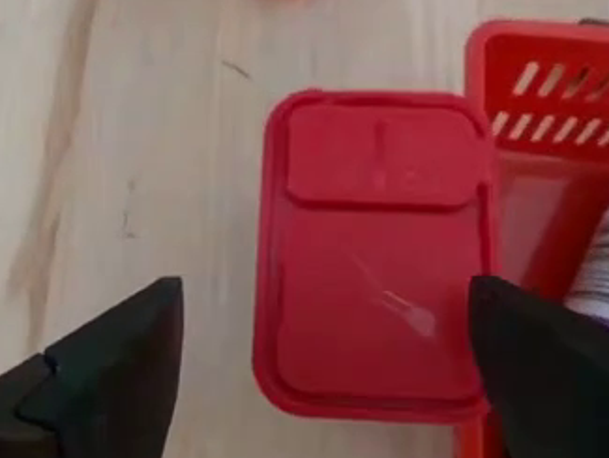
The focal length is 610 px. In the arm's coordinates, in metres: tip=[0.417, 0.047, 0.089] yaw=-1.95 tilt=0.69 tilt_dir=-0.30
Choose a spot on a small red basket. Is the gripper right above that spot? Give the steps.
Small red basket: at (581, 83)
Spot straight below the gripper: (322, 303)
Error right in the image ≈ 0.074 m
Error up in the image ≈ 0.065 m
Image right, in the arm's axes = (cos(yaw), sin(yaw)) = (cos(-1.95), sin(-1.95)) = (-0.370, -0.929)
Image up, in the arm's axes = (-sin(yaw), cos(yaw)) = (0.929, -0.370)
Move = error right * image right + error up * image up = 0.074 * (-0.370, -0.929) + 0.065 * (0.929, -0.370) = (0.033, -0.093) m
New position = tip + move = (0.417, 0.047) + (0.033, -0.093) = (0.450, -0.046) m
Distance to move = sqrt(0.033^2 + (-0.093)^2) = 0.099 m
Lined up (within 0.02 m)? 0.099 >= 0.02, so no
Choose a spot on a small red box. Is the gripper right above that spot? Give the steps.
Small red box: at (377, 224)
Spot straight below the gripper: (322, 303)
Error right in the image ≈ 0.011 m
Error up in the image ≈ 0.015 m
Image right, in the arm's axes = (cos(yaw), sin(yaw)) = (cos(-1.95), sin(-1.95)) = (-0.370, -0.929)
Image up, in the arm's axes = (-sin(yaw), cos(yaw)) = (0.929, -0.370)
Move = error right * image right + error up * image up = 0.011 * (-0.370, -0.929) + 0.015 * (0.929, -0.370) = (0.010, -0.016) m
New position = tip + move = (0.417, 0.047) + (0.010, -0.016) = (0.427, 0.031) m
Distance to move = sqrt(0.010^2 + (-0.016)^2) = 0.019 m
Lined up (within 0.02 m)? 0.019 < 0.02, so yes
